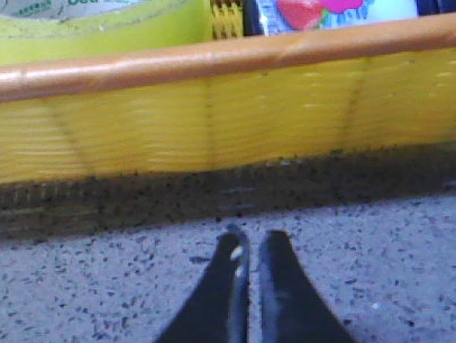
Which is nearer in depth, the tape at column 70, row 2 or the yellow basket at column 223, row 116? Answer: Pretty sure it's the yellow basket.
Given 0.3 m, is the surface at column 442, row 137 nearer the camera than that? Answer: yep
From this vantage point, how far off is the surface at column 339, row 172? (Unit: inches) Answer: Depth: 8.2 in.
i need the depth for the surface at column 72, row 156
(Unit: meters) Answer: It's about 0.183 m away.
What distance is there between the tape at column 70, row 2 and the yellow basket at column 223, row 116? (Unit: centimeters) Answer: Roughly 13.9 cm in a straight line.
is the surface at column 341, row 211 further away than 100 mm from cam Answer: yep
